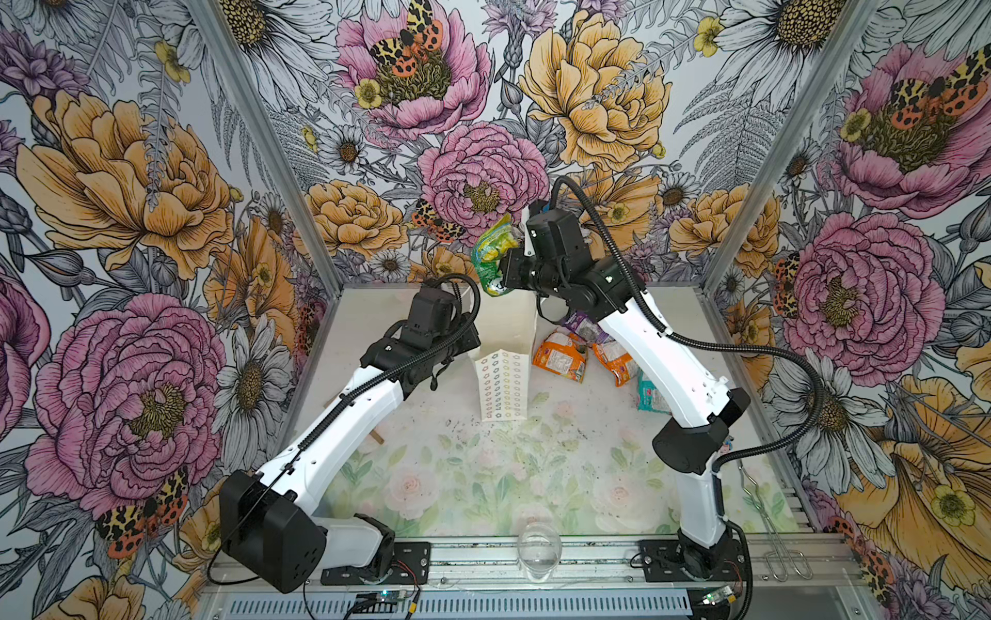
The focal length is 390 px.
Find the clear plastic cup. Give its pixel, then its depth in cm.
(540, 546), 78.6 cm
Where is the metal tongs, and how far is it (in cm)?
(776, 561), 76.4 cm
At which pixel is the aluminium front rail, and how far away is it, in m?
(772, 559), 0.772 m
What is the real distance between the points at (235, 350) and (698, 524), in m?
0.933
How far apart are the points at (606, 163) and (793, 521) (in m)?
0.891
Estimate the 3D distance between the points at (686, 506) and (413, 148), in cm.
92.9
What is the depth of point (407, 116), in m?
0.888
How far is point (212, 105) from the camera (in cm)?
75.3
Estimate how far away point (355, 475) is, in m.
0.866
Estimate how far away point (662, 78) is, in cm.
83.0
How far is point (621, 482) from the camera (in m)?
0.856
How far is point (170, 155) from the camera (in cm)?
65.8
